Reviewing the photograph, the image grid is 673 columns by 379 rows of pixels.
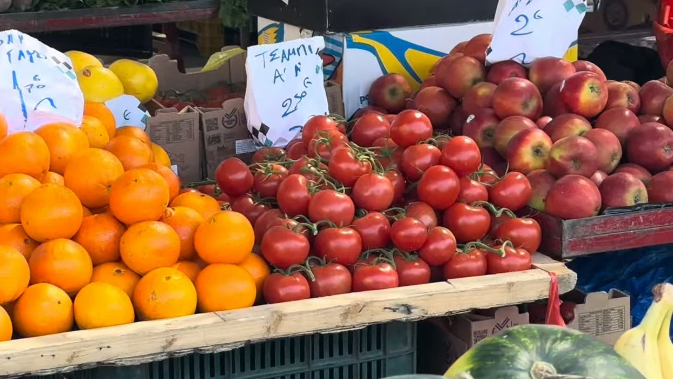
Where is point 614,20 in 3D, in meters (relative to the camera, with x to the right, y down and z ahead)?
(2.01, -1.22, 6.01)

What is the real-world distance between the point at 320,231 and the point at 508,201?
1.61ft

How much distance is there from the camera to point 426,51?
2887 millimetres

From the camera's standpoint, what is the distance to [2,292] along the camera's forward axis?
1.60 m

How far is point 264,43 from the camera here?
333cm

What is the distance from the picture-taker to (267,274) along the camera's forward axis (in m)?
1.87

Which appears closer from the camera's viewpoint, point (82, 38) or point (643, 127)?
point (643, 127)

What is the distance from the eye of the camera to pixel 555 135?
7.55 feet

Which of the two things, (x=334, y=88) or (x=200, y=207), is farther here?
(x=334, y=88)

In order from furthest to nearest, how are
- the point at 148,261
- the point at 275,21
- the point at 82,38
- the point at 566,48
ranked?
1. the point at 82,38
2. the point at 275,21
3. the point at 566,48
4. the point at 148,261

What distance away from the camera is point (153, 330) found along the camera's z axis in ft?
5.26

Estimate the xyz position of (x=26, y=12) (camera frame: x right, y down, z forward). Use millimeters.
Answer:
(-1738, -988, 4656)

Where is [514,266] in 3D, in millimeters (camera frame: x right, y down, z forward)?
(410, 177, 1918)

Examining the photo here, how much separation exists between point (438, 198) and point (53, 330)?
0.91m

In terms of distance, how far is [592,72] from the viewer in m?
2.43

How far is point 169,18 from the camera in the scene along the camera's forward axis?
5090 mm

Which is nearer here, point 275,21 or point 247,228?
point 247,228

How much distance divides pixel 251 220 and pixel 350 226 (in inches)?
10.9

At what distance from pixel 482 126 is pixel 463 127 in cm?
11

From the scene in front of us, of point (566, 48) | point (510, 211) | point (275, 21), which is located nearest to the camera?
point (510, 211)

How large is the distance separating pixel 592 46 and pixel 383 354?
4054 mm

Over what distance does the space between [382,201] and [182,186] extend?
33.1 inches

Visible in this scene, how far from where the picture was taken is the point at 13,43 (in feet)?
7.06
